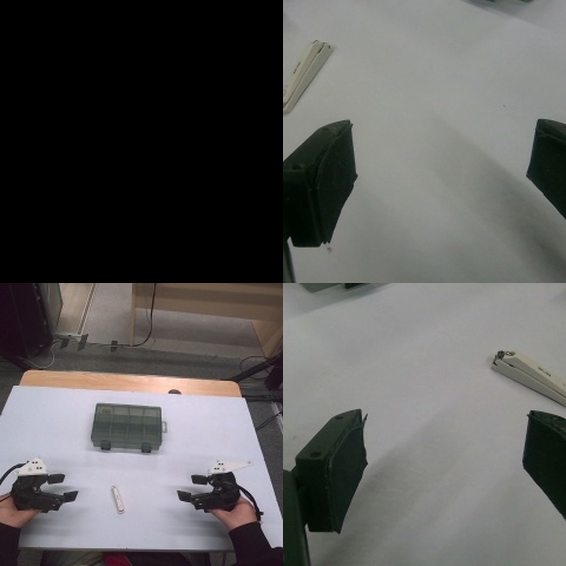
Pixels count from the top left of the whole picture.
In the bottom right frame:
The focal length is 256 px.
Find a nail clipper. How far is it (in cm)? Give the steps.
Pixel: (535, 379)
Endpoints: (533, 388), (543, 368)
Apparent size = √((543 - 533)² + (388 - 368)²) = 22 px
True size ≈ 1.5 cm
Distance = focal length × true size / apparent size = 256 × 1.5 / 22 = 17.5 cm
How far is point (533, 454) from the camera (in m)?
0.094
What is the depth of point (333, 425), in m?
0.083
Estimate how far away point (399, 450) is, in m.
0.137
